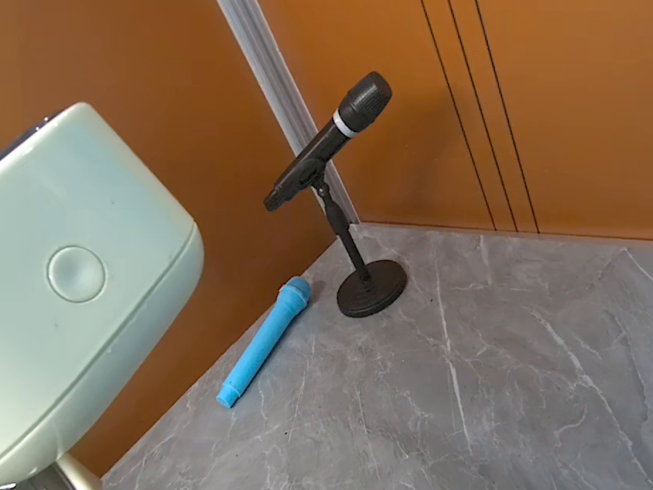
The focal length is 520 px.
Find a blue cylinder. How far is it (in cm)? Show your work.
Location: (264, 341)
Endpoints: (225, 407), (304, 280)
Apparent size = √((304 − 225)² + (407 − 280)²) = 150 px
Real size ≈ 23.0 cm
Depth = focal length × real size / apparent size = 520 × 23.0 / 150 = 79.7 cm
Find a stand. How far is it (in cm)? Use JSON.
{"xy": [373, 289], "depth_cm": 81.2}
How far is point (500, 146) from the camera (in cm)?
71.8
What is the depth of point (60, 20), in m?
0.709
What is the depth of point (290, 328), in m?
0.860
